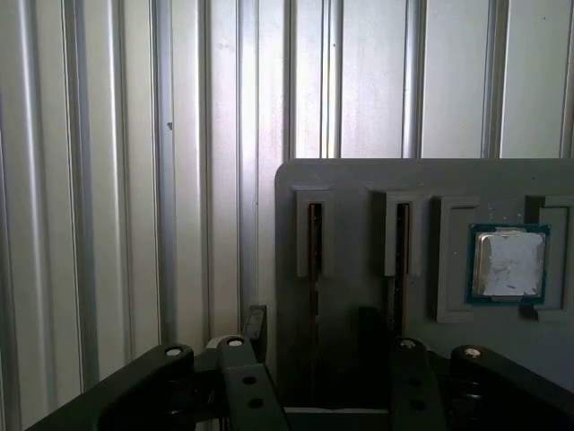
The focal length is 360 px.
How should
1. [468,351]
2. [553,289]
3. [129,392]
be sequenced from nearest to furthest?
[129,392]
[468,351]
[553,289]

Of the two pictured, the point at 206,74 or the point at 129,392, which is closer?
the point at 129,392

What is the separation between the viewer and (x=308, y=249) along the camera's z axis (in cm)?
14.4

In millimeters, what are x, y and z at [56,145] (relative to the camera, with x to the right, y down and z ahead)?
(-110, -35, 167)

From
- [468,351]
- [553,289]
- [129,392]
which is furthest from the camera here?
[553,289]

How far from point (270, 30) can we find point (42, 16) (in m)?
0.105

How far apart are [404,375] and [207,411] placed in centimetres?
5.7

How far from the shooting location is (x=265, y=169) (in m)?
0.170

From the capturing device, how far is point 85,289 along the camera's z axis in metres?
0.174

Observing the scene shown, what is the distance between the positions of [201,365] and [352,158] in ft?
0.367

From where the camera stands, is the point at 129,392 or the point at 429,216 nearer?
the point at 129,392

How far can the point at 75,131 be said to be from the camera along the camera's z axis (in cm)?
16.7

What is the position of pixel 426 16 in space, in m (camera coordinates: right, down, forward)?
(0.065, -0.095, 0.165)

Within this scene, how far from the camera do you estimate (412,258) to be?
145 millimetres

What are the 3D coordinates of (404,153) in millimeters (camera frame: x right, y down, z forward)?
(56, -32, 170)

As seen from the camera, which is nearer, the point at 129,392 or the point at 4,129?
the point at 129,392

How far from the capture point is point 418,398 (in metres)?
0.079

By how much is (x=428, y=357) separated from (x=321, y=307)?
71mm

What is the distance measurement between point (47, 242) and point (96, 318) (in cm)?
4.4

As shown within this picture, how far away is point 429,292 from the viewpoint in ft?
0.549

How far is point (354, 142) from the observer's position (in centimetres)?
16.9

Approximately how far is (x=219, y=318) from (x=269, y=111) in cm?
10.4

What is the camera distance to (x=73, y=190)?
0.169m
